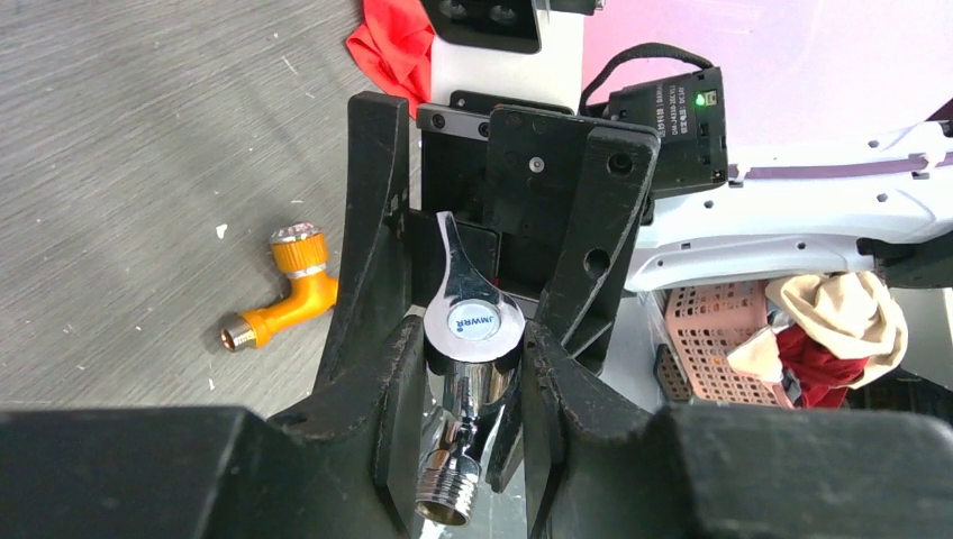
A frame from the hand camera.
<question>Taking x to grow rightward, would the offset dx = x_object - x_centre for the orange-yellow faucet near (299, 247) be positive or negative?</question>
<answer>negative</answer>
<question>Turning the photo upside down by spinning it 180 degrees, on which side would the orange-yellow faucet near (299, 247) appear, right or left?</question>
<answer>right</answer>
